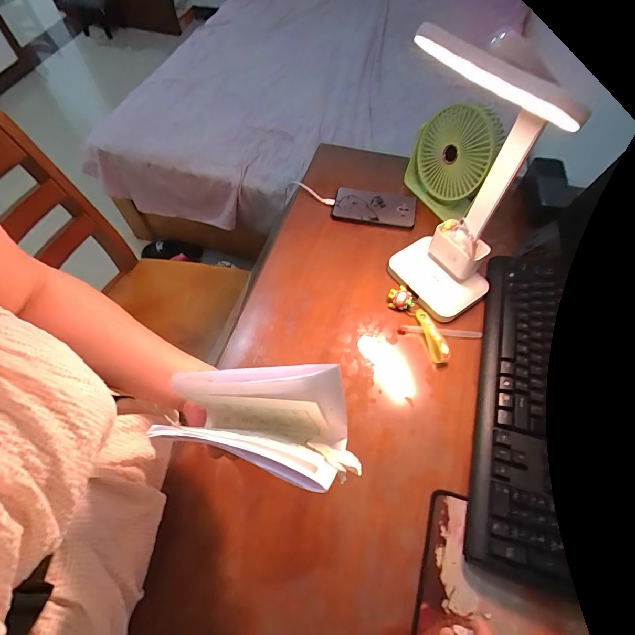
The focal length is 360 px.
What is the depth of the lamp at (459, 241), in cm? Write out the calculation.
Edges: (506, 31), (474, 304)
Actual size parallel to the image plane ≈ 32.9 cm
Size in the image = √((506 - 474)² + (304 - 31)²) = 275 px
Distance = focal length · actual size / size in the image = 360 · 32.9 / 275 = 43.1 cm
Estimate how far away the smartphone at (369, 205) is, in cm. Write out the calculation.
Edges: (333, 203), (415, 213)
Actual size parallel to the image plane ≈ 15.2 cm
Size in the image = √((415 - 333)² + (213 - 203)²) = 83 px
Distance = focal length · actual size / size in the image = 360 · 15.2 / 83 = 65.9 cm
